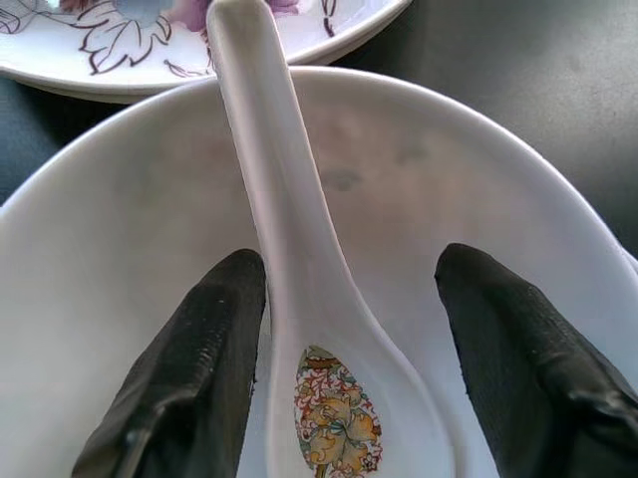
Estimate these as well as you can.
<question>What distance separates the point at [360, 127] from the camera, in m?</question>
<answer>0.11 meters</answer>
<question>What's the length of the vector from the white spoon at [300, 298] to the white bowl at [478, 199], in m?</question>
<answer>0.05 meters</answer>
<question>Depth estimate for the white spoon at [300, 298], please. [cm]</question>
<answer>11 centimeters</answer>
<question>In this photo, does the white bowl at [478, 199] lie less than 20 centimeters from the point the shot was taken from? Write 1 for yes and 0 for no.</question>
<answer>1</answer>
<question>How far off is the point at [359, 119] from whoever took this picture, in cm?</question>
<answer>10 centimeters</answer>
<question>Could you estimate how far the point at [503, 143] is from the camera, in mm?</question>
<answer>98 millimeters</answer>
